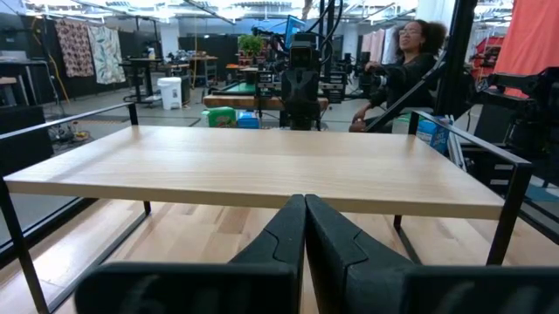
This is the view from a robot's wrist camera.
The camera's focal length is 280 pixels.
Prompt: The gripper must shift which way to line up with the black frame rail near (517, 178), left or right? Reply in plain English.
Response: Right.

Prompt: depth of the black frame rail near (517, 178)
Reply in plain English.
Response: Close to 8.2 inches.

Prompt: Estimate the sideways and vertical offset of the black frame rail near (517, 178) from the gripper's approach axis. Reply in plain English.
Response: The gripper should go 6.5 inches right and 1.2 inches down.

